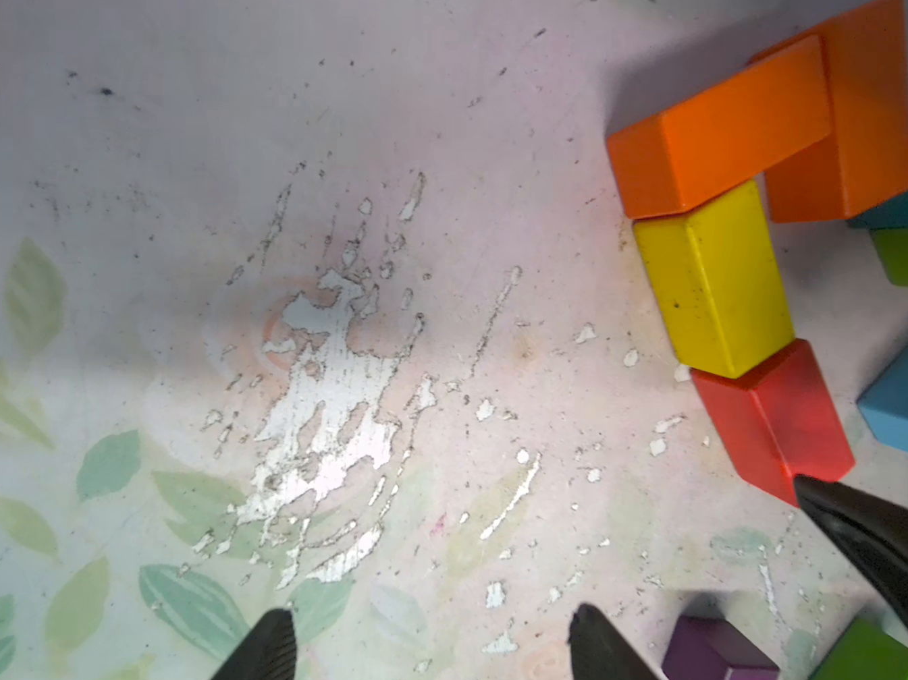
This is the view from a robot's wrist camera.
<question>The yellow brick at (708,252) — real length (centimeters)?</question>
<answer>Somewhere around 5.8 cm.</answer>
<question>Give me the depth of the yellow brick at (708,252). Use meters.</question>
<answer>Its depth is about 0.150 m.</answer>
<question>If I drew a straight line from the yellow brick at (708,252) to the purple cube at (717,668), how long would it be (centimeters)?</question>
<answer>Just about 16.7 cm.</answer>
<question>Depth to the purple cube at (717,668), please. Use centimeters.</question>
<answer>That's 19.4 cm.</answer>
